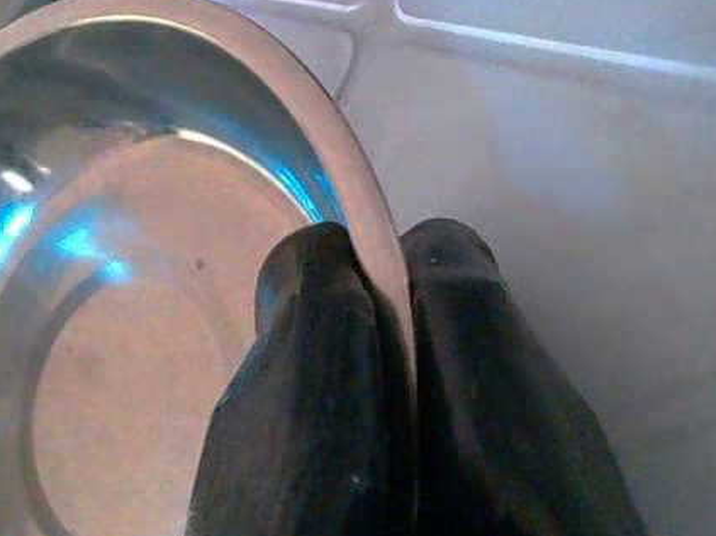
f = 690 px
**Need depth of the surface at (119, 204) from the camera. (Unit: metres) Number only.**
0.147

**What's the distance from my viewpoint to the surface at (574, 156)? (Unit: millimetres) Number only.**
115

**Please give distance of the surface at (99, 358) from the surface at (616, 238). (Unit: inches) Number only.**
4.1

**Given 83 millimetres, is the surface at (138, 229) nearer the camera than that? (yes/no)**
no

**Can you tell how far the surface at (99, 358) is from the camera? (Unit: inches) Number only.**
5.7

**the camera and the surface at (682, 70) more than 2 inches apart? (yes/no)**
yes

